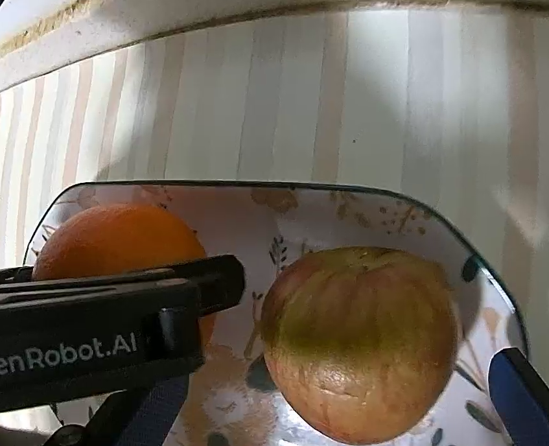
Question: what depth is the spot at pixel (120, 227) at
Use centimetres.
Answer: Looks like 13.5 centimetres.

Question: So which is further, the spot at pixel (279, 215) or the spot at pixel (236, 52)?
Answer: The more distant is the spot at pixel (236, 52).

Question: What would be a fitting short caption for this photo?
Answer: Fruit on a floral plate

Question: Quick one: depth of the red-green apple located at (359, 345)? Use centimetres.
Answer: 9.3 centimetres or so.

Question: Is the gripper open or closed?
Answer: Open

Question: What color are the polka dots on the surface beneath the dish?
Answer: The surface beneath the dish has stripes, not polka dots.

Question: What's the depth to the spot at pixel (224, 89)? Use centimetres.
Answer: Estimated at 19.0 centimetres.

